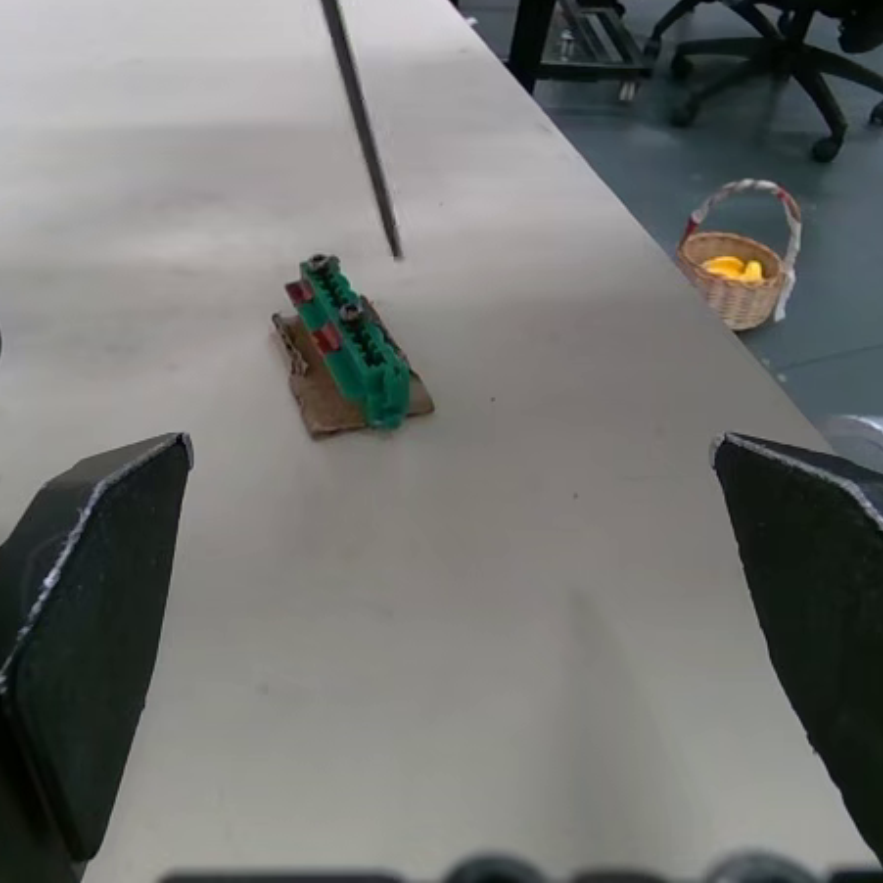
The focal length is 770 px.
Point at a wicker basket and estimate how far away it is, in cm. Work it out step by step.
Pixel: (743, 304)
Edge pixels: (680, 244), (792, 262)
Span in the image = √((792 − 680)² + (262 − 244)²) = 113 px
True span ≈ 18.3 cm
Depth = focal length × true span / span in the image = 770 × 18.3 / 113 = 124.7 cm
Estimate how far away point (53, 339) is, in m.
0.180
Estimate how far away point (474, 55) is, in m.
0.315
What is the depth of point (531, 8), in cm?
80.7
